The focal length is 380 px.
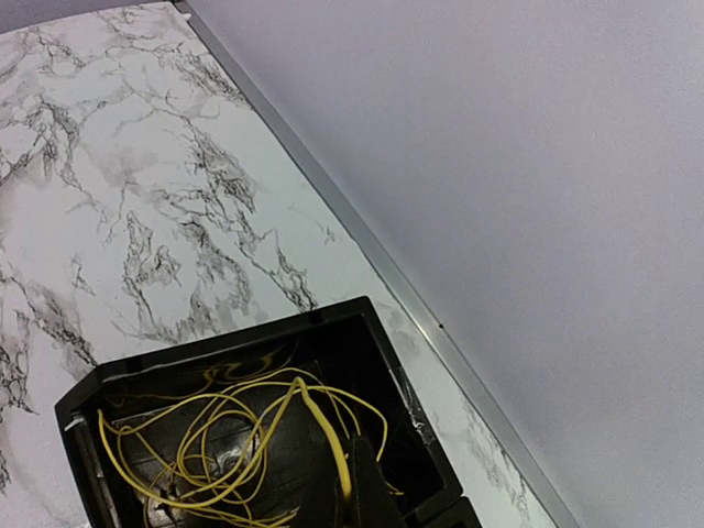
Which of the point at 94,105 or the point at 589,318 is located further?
the point at 94,105

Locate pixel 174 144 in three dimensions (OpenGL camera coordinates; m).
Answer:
(-0.153, 0.106, -0.311)

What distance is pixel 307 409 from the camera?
23.3cm

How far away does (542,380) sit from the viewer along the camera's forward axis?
0.859 ft

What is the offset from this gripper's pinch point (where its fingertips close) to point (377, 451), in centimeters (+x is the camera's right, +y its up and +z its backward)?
(1.9, -6.0, -11.1)

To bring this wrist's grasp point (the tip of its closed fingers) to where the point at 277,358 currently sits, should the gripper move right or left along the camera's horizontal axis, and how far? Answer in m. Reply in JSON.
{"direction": "left", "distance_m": 0.038}

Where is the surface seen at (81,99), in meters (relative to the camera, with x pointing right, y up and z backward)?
(-0.266, 0.165, -0.299)

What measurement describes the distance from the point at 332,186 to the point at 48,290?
0.262 metres

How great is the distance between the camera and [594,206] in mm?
194

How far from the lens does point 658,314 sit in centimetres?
17.7

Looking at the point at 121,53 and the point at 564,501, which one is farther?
the point at 121,53

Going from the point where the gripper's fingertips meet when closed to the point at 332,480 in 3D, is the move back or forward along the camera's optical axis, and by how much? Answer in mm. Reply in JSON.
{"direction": "back", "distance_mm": 22}

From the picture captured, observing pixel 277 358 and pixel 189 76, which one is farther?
pixel 189 76

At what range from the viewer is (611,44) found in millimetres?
149

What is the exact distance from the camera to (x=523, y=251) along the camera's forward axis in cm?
24.4

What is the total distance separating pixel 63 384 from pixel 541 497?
0.387 m

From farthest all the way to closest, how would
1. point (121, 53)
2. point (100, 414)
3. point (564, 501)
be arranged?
point (121, 53) → point (564, 501) → point (100, 414)

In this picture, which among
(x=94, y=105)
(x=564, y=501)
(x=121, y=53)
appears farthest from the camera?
(x=121, y=53)

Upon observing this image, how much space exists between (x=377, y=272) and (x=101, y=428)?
242 mm

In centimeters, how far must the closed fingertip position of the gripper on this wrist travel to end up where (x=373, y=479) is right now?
2.4

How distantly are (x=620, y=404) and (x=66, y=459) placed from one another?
1.209ft

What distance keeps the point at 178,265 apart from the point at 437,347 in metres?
0.217

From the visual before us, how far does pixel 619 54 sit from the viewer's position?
147 mm

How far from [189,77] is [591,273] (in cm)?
42.6

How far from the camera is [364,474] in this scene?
73 mm

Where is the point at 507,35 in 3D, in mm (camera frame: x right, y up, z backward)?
(103, 141, -193)

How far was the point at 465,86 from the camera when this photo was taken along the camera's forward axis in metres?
0.230
